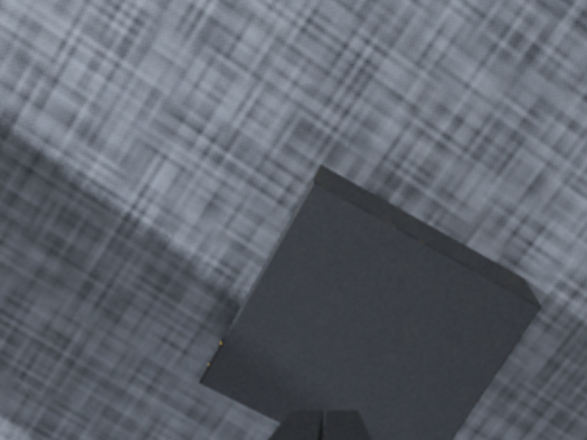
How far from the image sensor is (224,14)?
0.225 metres

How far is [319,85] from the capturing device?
0.227 m

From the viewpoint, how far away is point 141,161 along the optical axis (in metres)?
0.241

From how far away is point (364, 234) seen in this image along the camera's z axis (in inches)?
8.20

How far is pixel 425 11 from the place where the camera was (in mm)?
217

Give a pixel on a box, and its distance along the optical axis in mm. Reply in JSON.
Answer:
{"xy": [372, 325], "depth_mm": 215}

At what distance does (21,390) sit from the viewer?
26.9 centimetres

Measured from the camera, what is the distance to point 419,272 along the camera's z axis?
209 mm
